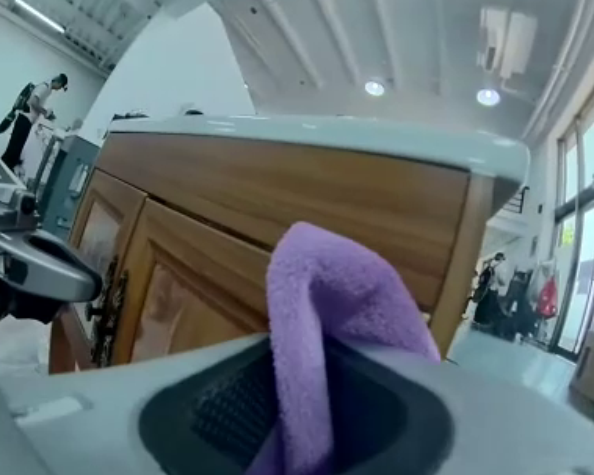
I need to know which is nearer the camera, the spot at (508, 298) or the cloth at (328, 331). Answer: The cloth at (328, 331)
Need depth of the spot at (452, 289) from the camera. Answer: 9.7 centimetres
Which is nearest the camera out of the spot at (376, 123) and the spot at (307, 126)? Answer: The spot at (376, 123)
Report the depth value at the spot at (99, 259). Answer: 28.7 centimetres
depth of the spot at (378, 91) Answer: 574.7 centimetres
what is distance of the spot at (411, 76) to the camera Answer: 504.2 centimetres
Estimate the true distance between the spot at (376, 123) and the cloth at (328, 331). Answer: 12.4 centimetres
